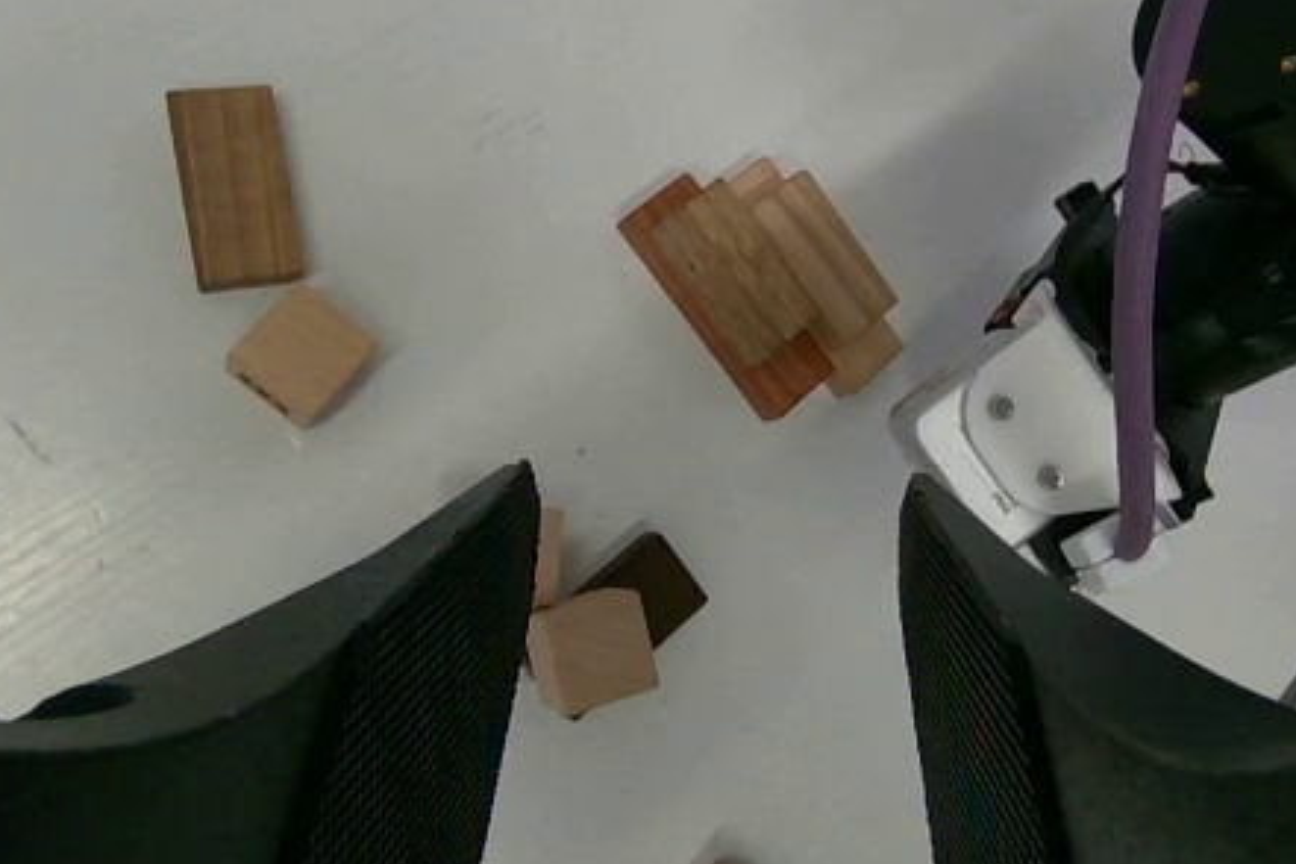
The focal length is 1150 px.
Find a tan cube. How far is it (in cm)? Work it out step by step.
Location: (301, 354)
Edges: (263, 398), (339, 312)
Size in the image = sqrt((339 - 263)^2 + (398 - 312)^2) = 115 px
Physical size ≈ 3.2 cm
Distance from the camera = focal length * physical size / size in the image = 1150 * 3.2 / 115 = 32.0 cm
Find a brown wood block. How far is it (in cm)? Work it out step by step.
Location: (227, 148)
Edges: (220, 89), (252, 284)
Size in the image = sqrt((252 - 220)^2 + (284 - 89)^2) = 198 px
Physical size ≈ 6.0 cm
Distance from the camera = focal length * physical size / size in the image = 1150 * 6.0 / 198 = 34.8 cm
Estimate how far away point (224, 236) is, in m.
0.34
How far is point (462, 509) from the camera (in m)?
0.13
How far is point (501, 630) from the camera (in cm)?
13.3
